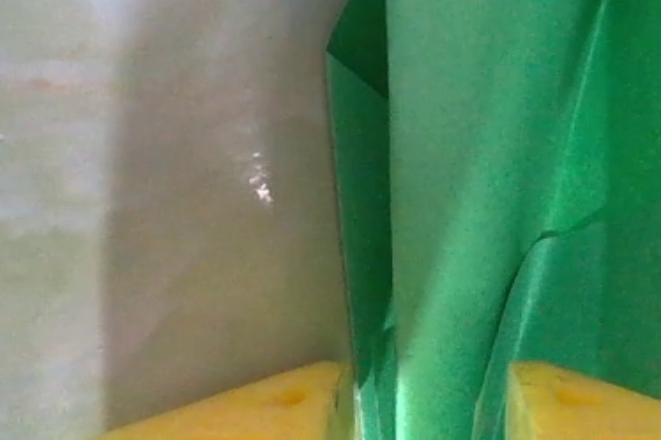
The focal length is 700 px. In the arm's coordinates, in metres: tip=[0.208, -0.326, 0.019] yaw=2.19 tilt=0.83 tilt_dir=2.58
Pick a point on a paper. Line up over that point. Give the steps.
Paper: at (562, 64)
Going straight down, the gripper lands at: (423, 348)
Offset right in the picture ~ 0.024 m
Offset up in the picture ~ 0.038 m
Picture right, in the arm's axes = (cos(yaw), sin(yaw)) = (cos(2.19), sin(2.19)) = (-0.580, 0.814)
Picture up, in the arm's axes = (-sin(yaw), cos(yaw)) = (-0.814, -0.580)
Move = offset right * picture right + offset up * picture up = 0.024 * (-0.580, 0.814) + 0.038 * (-0.814, -0.580) = (-0.045, -0.003) m
New position = tip + move = (0.208, -0.326) + (-0.045, -0.003) = (0.163, -0.329) m
Length of the move = sqrt((-0.045)**2 + (-0.003)**2) = 0.045 m
Lined up before the move (within 0.02 m)? 0.045 >= 0.02, so no
